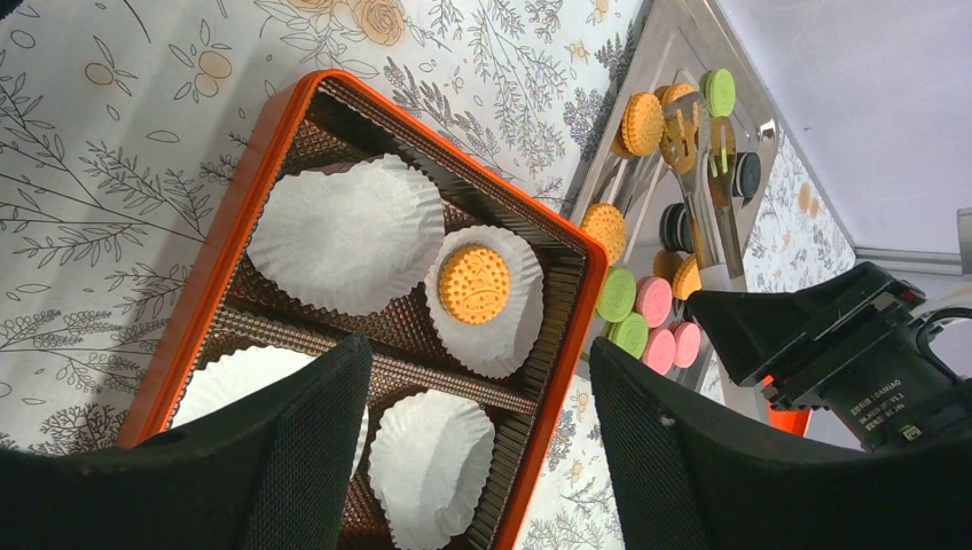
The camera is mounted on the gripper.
### How much lateral travel brings the tool tip in line with the pleated white paper liner at (x=522, y=309) (cm)?
right: 2.4 cm

### What distance along the pointing axis separates the jaws from the pleated white paper liner at (x=522, y=309) (cm)?
11.4 cm

